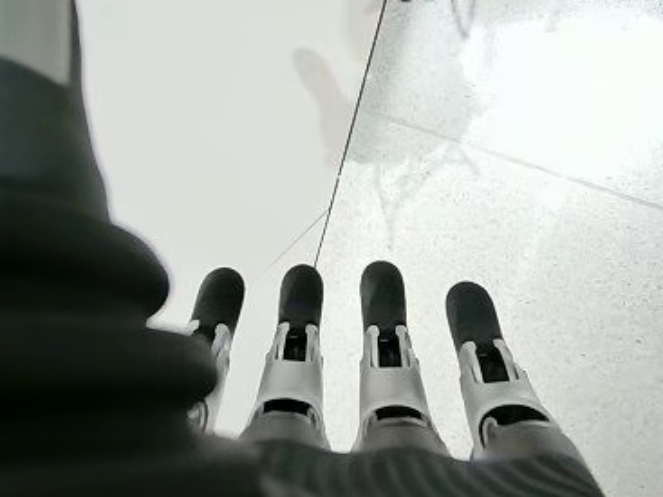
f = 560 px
[request] What distance separates the spot at pixel [557, 114] from the camera?
[reply] 58.3 centimetres.
[request] closer to camera: the spot at pixel [273, 29] or the spot at pixel [638, 85]?
[reply] The spot at pixel [273, 29].
[request] How far into the scene is the spot at pixel [459, 55], counting from the camera?
[reply] 58.8 centimetres.
[request] How far into the scene is the spot at pixel [651, 161], counting from the camera?
[reply] 57.5 centimetres.
